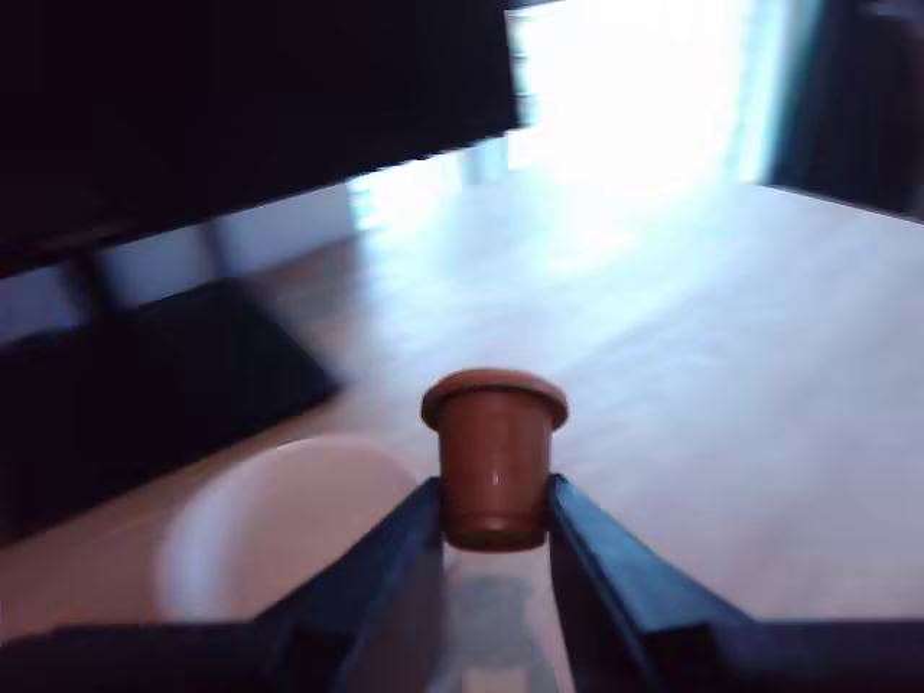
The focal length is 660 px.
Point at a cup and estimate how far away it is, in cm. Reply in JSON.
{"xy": [495, 417], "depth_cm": 12.0}
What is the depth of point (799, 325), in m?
0.415
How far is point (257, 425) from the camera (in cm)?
36.0
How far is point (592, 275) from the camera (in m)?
0.491
